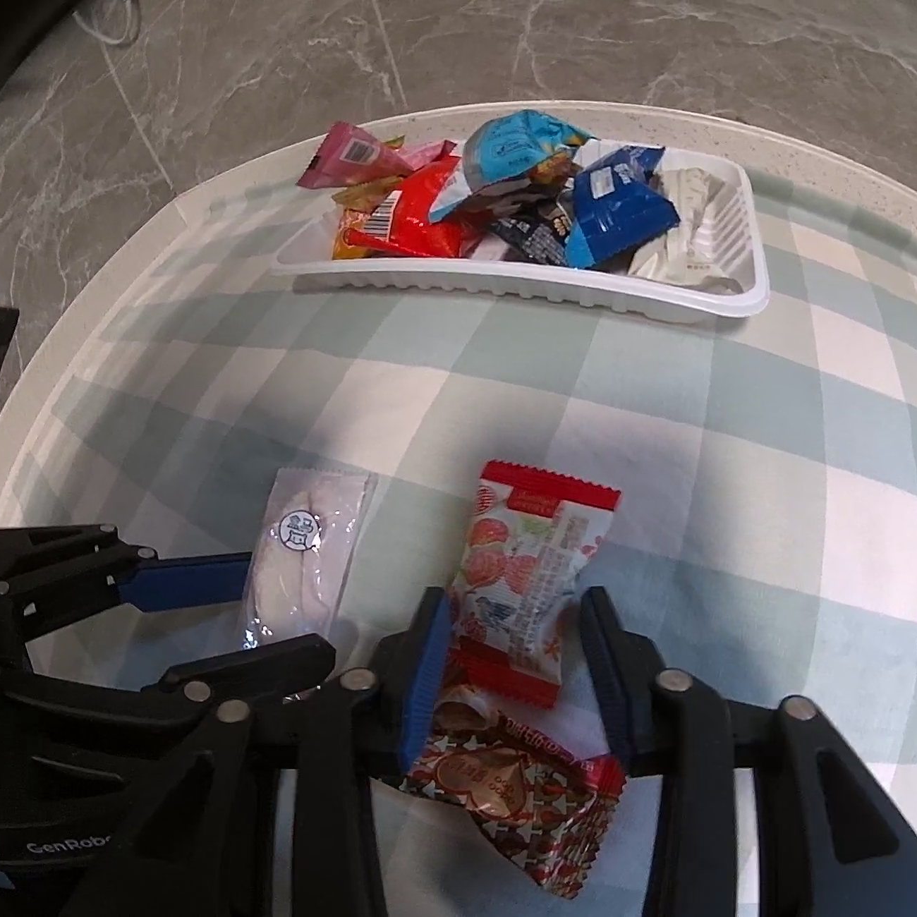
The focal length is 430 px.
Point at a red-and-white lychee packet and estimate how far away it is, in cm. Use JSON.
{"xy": [537, 527], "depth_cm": 12.7}
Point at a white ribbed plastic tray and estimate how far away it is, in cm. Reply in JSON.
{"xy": [725, 237], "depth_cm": 19.0}
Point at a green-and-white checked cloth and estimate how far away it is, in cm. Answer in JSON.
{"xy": [843, 520], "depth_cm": 12.7}
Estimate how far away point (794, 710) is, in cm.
6.2
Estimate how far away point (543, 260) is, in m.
0.185
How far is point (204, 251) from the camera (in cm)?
34.0
